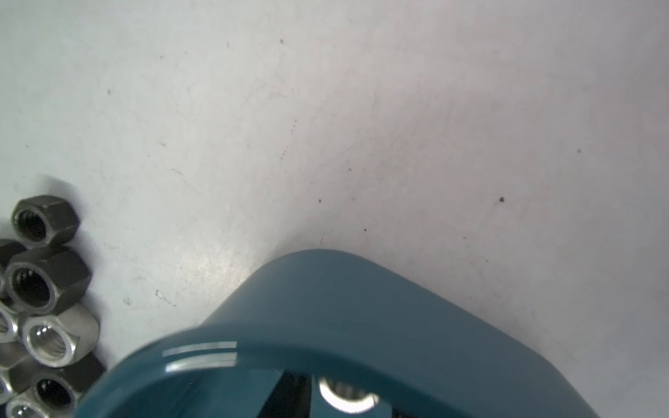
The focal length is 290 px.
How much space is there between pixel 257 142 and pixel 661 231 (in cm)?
14.3

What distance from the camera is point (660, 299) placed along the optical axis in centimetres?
9.5

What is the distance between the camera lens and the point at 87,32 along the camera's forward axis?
4.15 inches

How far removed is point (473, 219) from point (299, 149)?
6.7cm

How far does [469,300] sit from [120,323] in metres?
0.151

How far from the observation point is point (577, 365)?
0.349ft

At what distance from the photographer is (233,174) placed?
0.110 metres

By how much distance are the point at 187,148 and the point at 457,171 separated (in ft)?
0.321

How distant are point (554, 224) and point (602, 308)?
3.6 centimetres

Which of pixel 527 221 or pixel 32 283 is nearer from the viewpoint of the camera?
pixel 527 221

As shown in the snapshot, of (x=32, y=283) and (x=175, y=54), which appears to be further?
(x=32, y=283)

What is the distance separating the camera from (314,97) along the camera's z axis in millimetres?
99

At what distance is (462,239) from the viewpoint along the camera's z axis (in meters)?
0.103

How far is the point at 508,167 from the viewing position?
0.309 feet

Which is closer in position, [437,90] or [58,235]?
[437,90]

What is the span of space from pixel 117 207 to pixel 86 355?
0.073 metres

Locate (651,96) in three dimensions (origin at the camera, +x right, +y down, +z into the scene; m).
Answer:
(0.099, -0.033, 0.082)

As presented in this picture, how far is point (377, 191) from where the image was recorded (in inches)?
4.08

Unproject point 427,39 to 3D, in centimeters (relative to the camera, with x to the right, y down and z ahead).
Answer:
(3.0, -5.0, 8.9)

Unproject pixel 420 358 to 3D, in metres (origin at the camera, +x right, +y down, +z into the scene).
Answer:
(0.022, 0.035, 0.073)

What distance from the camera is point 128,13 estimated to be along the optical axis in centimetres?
10.2
